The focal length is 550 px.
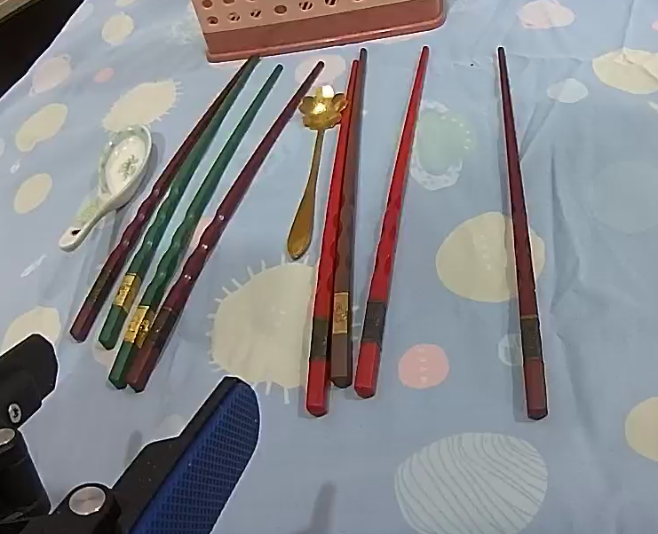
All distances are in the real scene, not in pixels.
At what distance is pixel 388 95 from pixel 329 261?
0.130m

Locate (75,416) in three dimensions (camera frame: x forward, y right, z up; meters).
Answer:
(0.228, -0.120, -0.067)

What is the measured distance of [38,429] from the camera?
0.744 feet

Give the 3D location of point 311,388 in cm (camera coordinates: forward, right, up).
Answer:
(20.7, -0.8, -4.6)

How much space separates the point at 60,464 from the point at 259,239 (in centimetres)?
14.4

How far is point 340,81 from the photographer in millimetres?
341

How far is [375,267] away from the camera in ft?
0.786

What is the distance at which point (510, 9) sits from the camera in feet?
1.170

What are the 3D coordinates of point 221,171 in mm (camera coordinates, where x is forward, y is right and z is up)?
(308, -63, 52)

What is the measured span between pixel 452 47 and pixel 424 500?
285 millimetres

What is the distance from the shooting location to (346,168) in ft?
0.923

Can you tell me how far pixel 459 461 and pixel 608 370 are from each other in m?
0.065

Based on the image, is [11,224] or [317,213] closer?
[317,213]

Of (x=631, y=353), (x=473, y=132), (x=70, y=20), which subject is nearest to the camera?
(x=631, y=353)

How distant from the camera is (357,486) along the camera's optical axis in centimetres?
18.2

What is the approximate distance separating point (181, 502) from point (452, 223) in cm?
18.7

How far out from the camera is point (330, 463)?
19.0 centimetres

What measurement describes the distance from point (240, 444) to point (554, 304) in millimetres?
144

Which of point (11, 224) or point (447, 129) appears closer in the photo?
point (447, 129)

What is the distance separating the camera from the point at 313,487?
0.185 meters

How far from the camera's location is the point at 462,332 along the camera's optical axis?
211 mm

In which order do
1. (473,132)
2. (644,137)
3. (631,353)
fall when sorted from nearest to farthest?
(631,353), (644,137), (473,132)
